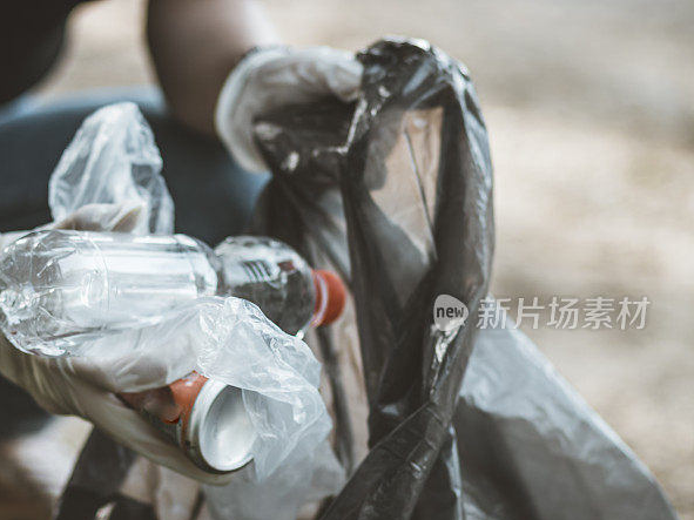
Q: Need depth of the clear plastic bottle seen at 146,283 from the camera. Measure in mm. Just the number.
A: 661
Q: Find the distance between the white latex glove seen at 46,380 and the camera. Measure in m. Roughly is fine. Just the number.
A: 0.68
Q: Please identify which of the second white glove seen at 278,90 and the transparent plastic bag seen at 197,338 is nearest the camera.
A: transparent plastic bag
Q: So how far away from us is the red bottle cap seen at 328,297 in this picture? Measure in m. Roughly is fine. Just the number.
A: 0.69
